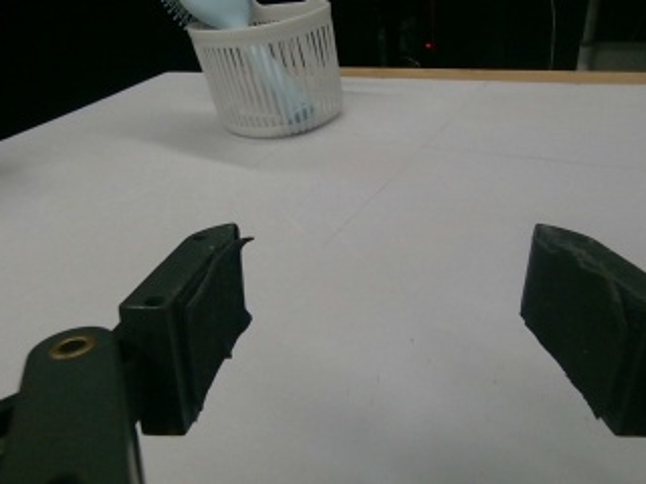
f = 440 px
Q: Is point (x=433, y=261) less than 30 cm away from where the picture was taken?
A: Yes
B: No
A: A
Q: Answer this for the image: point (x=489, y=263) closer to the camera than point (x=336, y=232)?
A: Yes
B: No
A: A
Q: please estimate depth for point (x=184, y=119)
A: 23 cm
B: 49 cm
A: B
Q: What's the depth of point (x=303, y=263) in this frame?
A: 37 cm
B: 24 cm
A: B
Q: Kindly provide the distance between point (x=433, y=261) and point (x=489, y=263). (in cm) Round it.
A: 3 cm
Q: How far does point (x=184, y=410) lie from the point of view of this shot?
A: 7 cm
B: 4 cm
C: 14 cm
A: A
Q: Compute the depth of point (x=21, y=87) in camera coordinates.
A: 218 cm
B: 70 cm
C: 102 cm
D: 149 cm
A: B
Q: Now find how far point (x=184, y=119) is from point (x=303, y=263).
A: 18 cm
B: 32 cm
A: B
